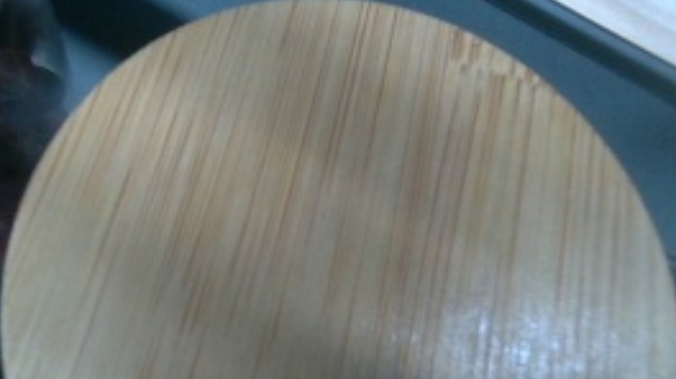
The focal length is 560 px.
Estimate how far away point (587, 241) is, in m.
0.055
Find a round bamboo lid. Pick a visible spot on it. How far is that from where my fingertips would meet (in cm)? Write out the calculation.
Where the fingertips would meet: pixel (314, 260), depth: about 11.2 cm
Round bamboo lid: pixel (344, 267), depth: about 5.4 cm
Forward = object depth - fingertip depth = 5.4 - 11.2 = -5.8 cm
Right of the fingertips: about -0.2 cm
Down from the fingertips: about -0.3 cm
Total distance = sqrt(forward^2 + right^2 + down^2) = sqrt((-5.8)^2 + (-0.2)^2 + (-0.3)^2) = 5.8 cm
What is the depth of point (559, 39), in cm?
18.2
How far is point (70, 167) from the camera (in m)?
0.050
